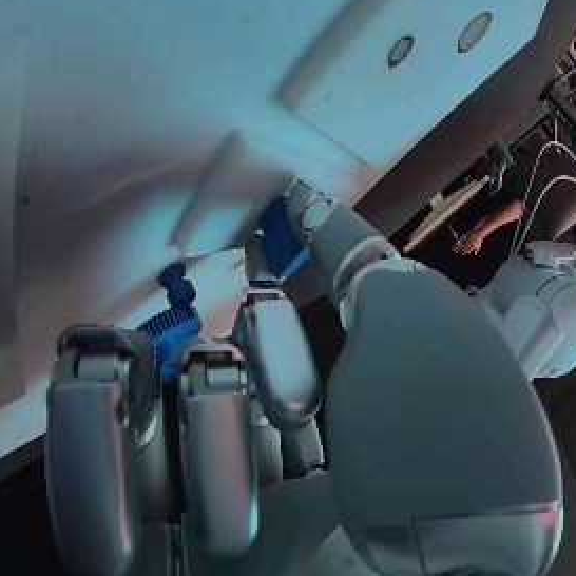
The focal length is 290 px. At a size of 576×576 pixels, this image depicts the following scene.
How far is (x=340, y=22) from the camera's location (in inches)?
2.91

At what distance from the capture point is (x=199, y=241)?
11.7 centimetres

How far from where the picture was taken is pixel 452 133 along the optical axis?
0.782 feet

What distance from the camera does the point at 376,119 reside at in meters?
0.12

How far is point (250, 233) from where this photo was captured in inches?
5.53

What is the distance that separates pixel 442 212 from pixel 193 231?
1568mm

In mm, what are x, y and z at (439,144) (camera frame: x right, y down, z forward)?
(148, -118, 245)

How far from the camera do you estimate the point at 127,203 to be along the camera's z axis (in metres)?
0.08

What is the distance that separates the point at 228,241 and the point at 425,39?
0.361 ft

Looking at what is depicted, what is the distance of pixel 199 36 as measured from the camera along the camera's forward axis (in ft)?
0.19

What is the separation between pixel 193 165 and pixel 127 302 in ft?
0.23

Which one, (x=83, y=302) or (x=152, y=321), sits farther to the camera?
(x=152, y=321)

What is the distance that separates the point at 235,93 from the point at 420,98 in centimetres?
10.5

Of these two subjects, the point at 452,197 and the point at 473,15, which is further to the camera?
the point at 452,197

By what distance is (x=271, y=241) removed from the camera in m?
0.13

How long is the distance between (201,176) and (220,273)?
8.4 centimetres

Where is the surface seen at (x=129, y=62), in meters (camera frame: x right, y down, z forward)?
(-0.036, -0.040, 0.052)

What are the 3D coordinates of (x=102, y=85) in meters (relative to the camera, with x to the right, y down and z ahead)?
(-0.042, -0.036, 0.051)

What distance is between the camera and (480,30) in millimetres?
93

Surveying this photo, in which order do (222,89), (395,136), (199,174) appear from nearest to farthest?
(222,89) → (199,174) → (395,136)

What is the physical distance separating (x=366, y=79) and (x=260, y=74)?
0.134 feet

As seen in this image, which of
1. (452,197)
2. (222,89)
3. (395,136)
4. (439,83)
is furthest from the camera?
(452,197)

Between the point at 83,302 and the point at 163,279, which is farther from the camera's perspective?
the point at 163,279
